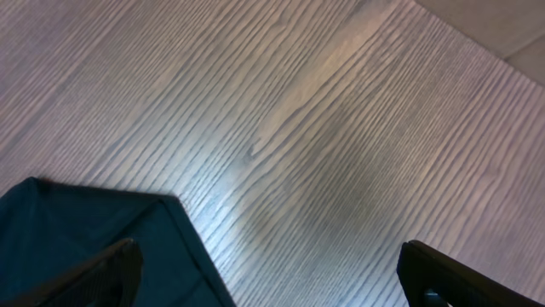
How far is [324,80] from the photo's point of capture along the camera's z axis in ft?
0.99

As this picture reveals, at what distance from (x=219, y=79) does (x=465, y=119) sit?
27.4 centimetres

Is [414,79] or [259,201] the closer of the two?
[259,201]

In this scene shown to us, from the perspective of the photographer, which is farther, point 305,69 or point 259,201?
point 305,69

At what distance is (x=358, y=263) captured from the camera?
279 mm

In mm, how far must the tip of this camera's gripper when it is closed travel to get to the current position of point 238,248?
195

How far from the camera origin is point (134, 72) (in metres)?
0.30

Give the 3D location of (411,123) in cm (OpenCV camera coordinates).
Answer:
(15.5, -3.2, 30.0)

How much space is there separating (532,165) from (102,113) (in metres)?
0.47

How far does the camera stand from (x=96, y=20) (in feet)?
1.00

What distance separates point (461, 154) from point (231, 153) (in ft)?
0.81

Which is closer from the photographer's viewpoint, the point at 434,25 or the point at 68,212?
the point at 68,212

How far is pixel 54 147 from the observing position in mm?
285

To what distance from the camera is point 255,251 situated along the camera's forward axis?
27.7 centimetres

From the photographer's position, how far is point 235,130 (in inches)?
11.53

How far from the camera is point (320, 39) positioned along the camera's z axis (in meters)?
0.31

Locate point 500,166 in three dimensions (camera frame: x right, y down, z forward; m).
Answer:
(0.250, 0.016, 0.297)

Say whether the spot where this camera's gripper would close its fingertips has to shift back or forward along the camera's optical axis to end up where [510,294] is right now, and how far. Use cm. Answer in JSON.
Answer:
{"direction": "back", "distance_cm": 3.6}

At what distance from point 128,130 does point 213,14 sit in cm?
15.8

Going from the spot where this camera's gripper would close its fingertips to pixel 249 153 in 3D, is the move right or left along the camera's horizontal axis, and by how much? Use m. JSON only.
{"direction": "left", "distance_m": 0.022}

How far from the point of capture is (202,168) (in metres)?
0.29

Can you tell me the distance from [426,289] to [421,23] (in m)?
0.33

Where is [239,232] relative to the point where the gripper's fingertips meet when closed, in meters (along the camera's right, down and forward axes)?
(-0.031, 0.046, 0.185)

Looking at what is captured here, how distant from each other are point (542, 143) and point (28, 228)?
0.55 meters

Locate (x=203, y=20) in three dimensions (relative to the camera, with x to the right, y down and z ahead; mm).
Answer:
(-75, -148, 308)
